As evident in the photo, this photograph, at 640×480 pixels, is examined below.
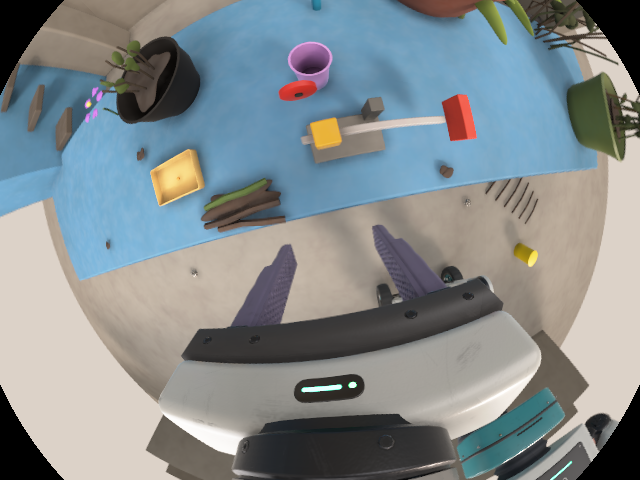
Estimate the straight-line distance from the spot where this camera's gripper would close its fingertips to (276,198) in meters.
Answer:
0.356

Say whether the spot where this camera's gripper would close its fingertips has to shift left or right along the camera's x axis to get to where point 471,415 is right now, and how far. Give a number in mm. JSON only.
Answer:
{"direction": "right", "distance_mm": 28}

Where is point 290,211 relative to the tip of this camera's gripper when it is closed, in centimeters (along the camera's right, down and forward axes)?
(-9.2, -8.2, 34.9)

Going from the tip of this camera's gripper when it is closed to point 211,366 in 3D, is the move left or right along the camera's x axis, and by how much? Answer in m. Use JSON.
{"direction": "left", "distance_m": 0.053}

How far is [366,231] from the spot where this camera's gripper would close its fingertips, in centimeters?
82.4

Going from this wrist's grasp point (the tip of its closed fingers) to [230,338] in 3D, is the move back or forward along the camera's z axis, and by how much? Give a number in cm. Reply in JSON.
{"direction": "back", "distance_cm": 13.3}

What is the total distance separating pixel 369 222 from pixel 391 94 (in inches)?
24.64

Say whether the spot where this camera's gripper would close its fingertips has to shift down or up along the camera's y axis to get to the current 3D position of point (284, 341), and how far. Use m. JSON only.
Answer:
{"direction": "down", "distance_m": 0.030}

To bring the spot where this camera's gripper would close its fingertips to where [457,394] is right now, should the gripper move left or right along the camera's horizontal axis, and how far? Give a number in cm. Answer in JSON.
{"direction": "right", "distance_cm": 1.9}

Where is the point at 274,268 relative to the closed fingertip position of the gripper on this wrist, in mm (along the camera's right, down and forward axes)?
(-48, 16, -50)

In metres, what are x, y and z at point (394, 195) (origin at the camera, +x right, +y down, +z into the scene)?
(0.199, -0.119, 0.532)

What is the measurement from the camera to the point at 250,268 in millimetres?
1096

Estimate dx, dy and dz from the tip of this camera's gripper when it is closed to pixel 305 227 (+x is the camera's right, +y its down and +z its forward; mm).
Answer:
(-83, -66, 800)

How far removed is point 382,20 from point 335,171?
0.504 metres

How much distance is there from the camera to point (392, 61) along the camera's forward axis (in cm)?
40.2

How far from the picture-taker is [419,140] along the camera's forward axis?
476 mm

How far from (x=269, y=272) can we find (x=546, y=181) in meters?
1.806

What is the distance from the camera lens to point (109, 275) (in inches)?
47.78

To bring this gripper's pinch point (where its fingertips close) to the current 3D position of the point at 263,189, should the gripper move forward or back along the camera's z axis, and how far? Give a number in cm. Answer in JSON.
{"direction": "forward", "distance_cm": 30.9}

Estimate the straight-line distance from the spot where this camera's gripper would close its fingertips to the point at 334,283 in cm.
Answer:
92.8
